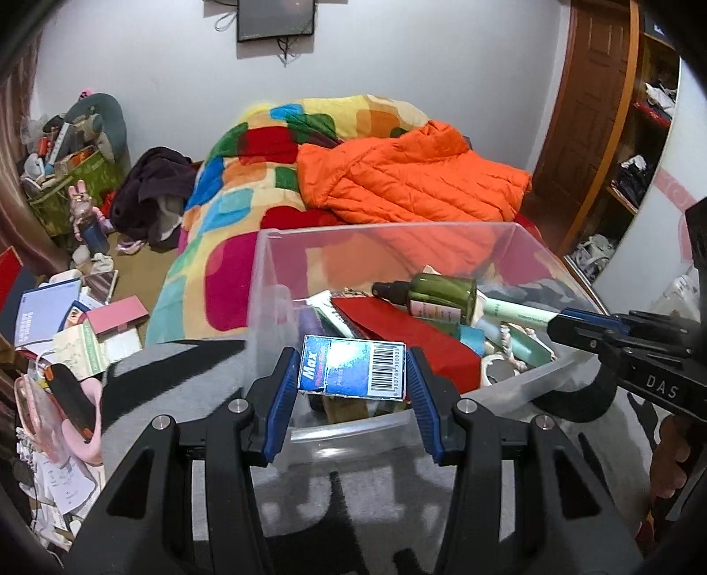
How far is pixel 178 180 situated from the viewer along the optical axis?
62.4 centimetres

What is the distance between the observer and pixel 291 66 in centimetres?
108.6

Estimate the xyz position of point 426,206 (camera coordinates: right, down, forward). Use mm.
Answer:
(126, -137, 444)

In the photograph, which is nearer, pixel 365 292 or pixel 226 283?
pixel 365 292

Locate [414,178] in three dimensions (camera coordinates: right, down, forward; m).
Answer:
(0.112, -0.198, 0.465)

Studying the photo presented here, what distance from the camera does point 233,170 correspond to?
565 millimetres

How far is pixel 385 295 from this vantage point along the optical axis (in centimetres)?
23.7

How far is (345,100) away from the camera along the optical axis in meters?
0.680

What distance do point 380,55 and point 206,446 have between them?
1.729 meters

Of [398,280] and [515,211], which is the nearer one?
[398,280]

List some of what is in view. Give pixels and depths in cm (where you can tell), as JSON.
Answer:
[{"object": "multicoloured blanket", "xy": [221, 212], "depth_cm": 49.1}, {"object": "pink case", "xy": [116, 315]}, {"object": "orange puffer jacket", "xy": [411, 177], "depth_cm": 46.6}, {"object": "red box", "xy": [407, 332], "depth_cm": 18.4}, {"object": "small blue box", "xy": [354, 369], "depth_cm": 11.2}, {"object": "clear plastic bin", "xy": [270, 261]}]

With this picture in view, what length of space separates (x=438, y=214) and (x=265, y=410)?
1.420 feet

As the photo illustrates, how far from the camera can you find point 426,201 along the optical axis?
44.7 centimetres

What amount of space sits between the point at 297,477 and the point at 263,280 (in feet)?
0.416

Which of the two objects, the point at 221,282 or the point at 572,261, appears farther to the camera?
the point at 572,261

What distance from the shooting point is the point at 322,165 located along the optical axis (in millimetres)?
523

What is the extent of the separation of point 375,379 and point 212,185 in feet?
2.093

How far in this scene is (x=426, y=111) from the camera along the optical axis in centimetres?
144.7
